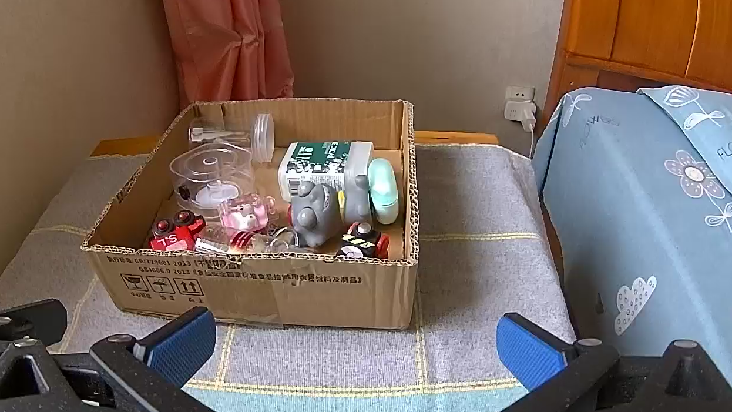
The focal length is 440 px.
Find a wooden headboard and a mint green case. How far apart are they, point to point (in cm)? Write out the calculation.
Wooden headboard: pixel (696, 3), depth ≈ 76.3 cm
Mint green case: pixel (385, 190), depth ≈ 36.0 cm
Offset across the image ≈ 98.1 cm
Depth offset = 76.3 - 36.0 = 40.3 cm
Total distance = sqrt(offset across the image^2 + depth offset^2) = sqrt(98.1^2 + 40.3^2) = 106.1 cm
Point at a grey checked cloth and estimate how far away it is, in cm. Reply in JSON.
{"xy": [479, 280], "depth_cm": 36.7}
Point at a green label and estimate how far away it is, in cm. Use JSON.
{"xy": [323, 166], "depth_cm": 39.5}
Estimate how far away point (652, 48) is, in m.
0.843
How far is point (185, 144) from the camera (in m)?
0.459
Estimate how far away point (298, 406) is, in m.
0.282
